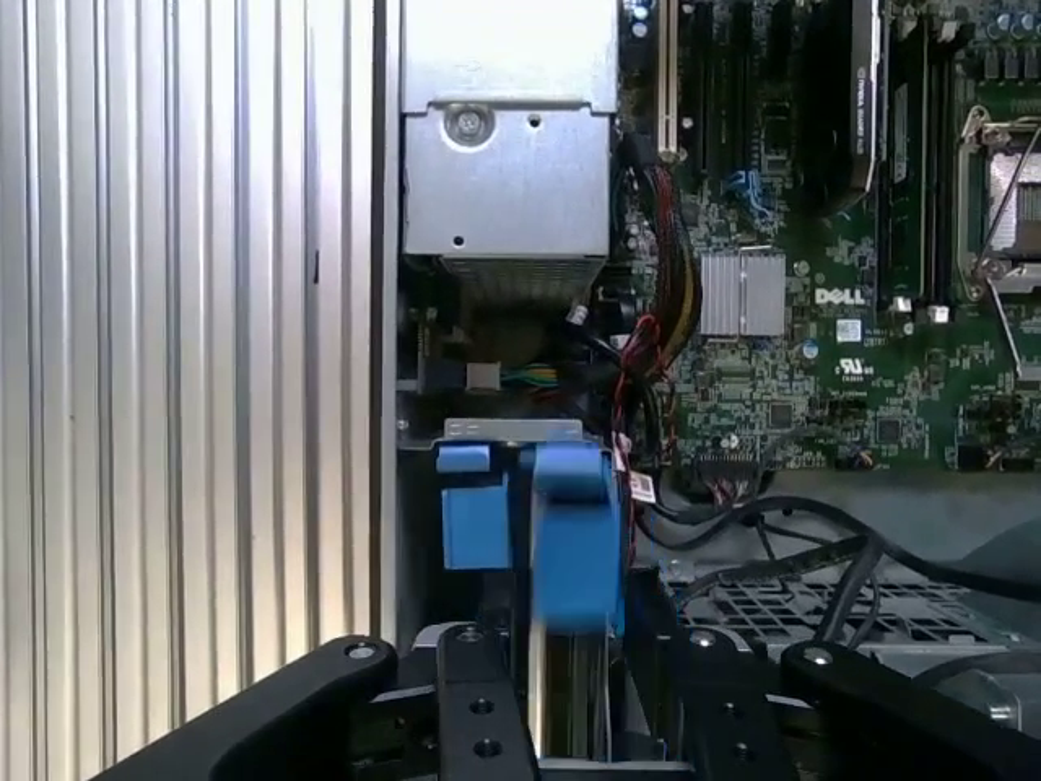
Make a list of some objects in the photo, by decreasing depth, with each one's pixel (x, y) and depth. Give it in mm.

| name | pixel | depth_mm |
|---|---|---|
| black cable | [716, 524] | 342 |
| green motherboard | [884, 344] | 338 |
| silver heatsink | [744, 295] | 332 |
| red wire | [646, 326] | 280 |
| black cable | [871, 619] | 275 |
| red wire | [664, 196] | 266 |
| black cable | [1012, 661] | 229 |

